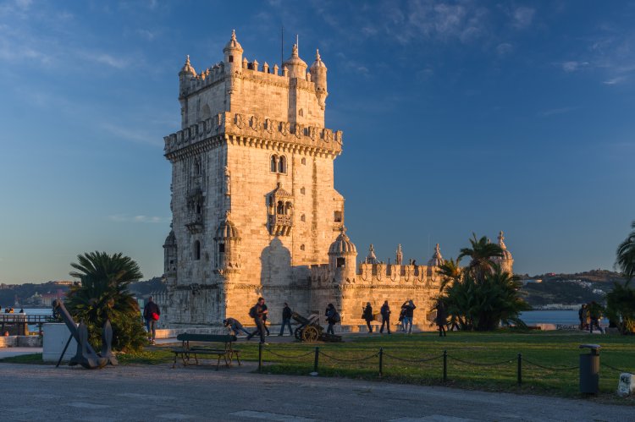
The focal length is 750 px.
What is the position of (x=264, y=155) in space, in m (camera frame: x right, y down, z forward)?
(-3.42, -3.62, 48.44)

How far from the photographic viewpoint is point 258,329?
2992 cm

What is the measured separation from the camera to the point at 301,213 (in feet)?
164

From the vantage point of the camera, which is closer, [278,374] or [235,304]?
[278,374]

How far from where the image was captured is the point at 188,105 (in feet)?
172

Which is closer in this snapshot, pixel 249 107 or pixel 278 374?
pixel 278 374

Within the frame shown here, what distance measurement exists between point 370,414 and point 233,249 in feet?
108

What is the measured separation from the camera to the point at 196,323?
4816cm

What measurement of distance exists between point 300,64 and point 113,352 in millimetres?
31129

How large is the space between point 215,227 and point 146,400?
107 ft

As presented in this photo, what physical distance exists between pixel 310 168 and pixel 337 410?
124 feet

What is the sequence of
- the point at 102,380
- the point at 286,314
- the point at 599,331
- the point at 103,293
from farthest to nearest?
the point at 599,331 > the point at 286,314 > the point at 103,293 > the point at 102,380

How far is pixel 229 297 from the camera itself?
4562 centimetres

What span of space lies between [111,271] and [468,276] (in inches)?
819

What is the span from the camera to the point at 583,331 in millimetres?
41156

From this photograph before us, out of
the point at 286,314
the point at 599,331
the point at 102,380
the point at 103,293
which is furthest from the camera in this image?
the point at 599,331

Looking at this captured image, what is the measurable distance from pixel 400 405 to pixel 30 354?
15.3m

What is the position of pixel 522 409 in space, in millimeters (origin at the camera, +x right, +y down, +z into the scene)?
(3819, 3701, 13922)

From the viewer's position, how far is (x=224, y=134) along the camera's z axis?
4634 cm

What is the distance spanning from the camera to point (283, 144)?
161 feet

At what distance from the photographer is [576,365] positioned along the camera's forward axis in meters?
20.0

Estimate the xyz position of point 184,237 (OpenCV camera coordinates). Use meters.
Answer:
(-8.93, 1.77, 50.44)

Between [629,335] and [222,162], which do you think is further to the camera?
[222,162]
